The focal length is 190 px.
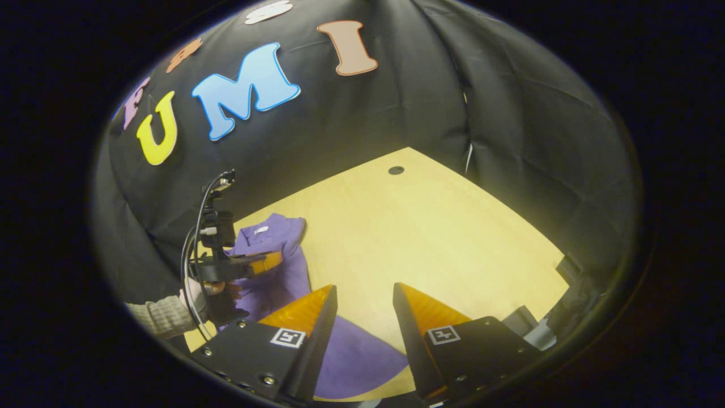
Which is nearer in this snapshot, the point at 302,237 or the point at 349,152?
the point at 302,237

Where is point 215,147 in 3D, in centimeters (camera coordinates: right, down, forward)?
(-52.4, -24.8, 45.0)

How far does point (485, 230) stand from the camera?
1.069ft

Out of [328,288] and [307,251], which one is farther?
[307,251]

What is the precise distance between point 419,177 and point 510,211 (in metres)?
0.30

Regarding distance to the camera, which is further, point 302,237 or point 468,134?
point 468,134

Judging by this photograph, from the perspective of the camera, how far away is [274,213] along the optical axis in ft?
1.82

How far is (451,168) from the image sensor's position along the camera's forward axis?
29.13 inches

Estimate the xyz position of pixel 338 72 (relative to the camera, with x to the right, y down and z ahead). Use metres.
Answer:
(-0.082, -0.515, 0.443)

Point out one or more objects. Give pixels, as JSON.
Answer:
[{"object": "knit sleeve", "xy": [165, 314]}]

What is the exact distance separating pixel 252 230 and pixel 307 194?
25.3cm

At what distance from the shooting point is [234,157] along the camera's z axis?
505 millimetres

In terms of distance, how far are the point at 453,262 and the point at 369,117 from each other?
0.60 m

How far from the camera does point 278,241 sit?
1.489ft

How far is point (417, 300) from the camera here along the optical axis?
111mm

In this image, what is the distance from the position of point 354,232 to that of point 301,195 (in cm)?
33.3

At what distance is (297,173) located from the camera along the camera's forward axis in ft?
2.11

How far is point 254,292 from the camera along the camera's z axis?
343 millimetres
